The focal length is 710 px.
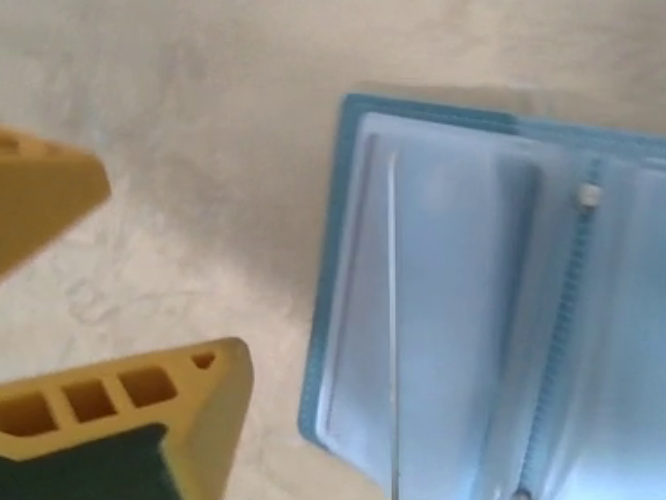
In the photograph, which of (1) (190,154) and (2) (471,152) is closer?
(2) (471,152)

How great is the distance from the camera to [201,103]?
0.868ft

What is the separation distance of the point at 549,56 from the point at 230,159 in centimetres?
12.5

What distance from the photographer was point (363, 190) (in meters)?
0.193

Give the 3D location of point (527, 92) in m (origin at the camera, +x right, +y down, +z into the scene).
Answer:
(0.046, -0.037, 0.165)

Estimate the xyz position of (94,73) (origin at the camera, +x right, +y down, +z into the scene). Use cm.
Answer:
(-10.3, -7.7, 32.4)

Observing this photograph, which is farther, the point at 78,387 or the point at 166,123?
the point at 166,123

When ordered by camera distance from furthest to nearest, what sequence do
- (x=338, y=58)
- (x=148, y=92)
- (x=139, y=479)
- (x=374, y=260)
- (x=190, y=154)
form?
1. (x=148, y=92)
2. (x=190, y=154)
3. (x=338, y=58)
4. (x=374, y=260)
5. (x=139, y=479)

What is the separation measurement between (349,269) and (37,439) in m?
0.095

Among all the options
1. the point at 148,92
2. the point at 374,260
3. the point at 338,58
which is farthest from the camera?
the point at 148,92

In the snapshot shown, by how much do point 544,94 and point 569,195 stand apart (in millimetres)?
29

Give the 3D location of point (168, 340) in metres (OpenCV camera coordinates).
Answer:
(-0.064, 0.036, 0.286)

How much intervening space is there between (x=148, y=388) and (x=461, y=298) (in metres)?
0.072

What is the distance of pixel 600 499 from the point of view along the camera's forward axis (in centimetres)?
14.4

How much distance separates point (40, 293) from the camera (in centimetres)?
37.6

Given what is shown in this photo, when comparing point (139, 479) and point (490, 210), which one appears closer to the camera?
point (139, 479)

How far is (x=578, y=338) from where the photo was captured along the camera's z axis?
14.6cm

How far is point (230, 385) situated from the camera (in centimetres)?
15.6

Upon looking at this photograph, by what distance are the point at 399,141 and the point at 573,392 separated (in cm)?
7.5

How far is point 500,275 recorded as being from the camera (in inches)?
6.20

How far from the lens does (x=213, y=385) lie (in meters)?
0.150

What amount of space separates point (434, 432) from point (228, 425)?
0.052 metres

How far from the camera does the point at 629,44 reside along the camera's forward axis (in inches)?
5.78
